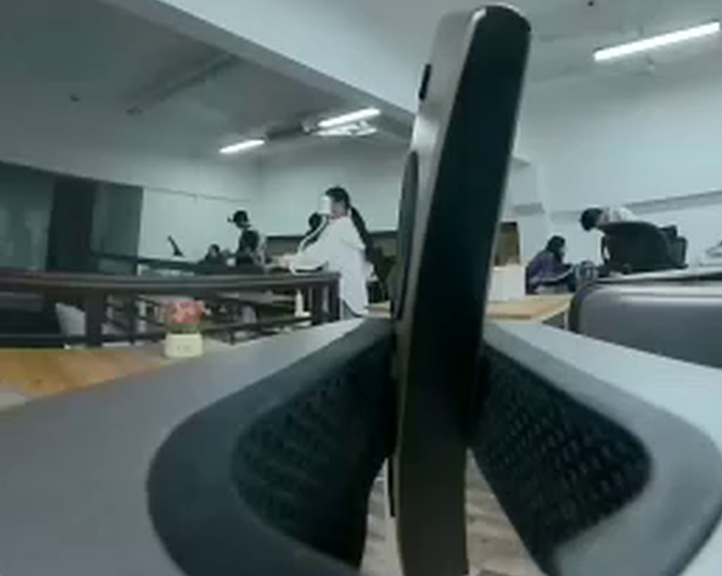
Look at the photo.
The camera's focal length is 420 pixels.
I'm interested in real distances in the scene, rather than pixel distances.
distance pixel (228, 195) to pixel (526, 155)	16 feet
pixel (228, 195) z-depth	24 feet
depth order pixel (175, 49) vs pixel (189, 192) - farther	Pixel (189, 192)
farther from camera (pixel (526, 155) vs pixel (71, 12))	Pixel (526, 155)
